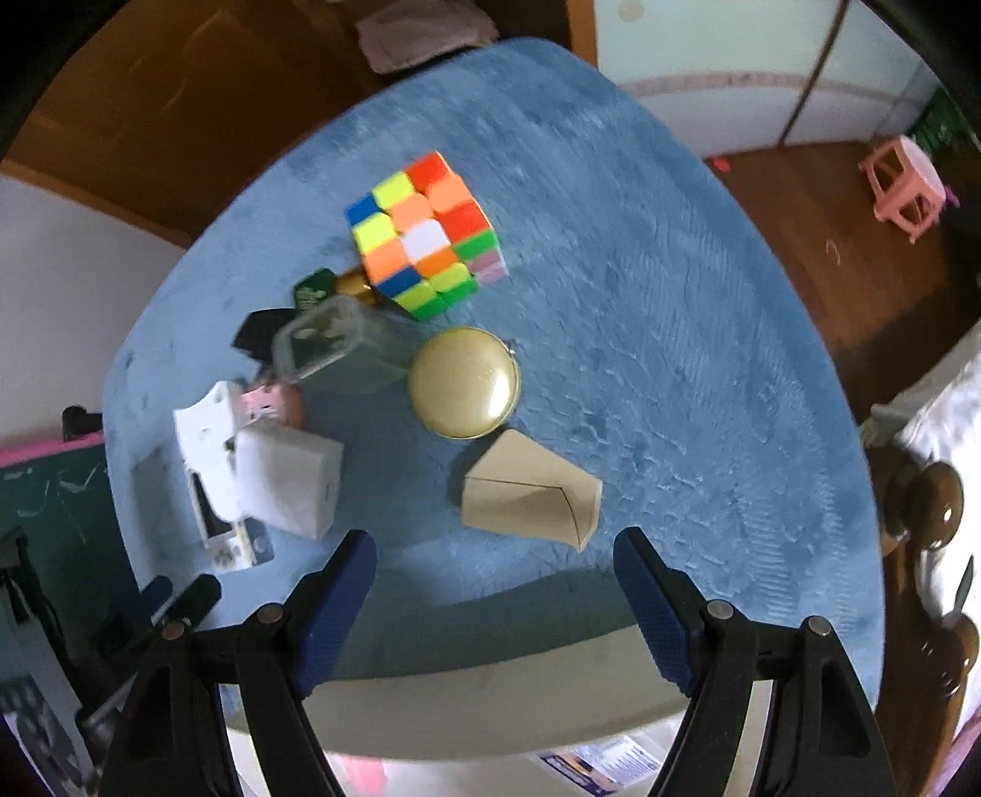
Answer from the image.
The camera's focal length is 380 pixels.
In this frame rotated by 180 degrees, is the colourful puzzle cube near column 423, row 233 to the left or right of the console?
left
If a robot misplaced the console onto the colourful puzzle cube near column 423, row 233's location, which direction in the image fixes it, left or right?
left
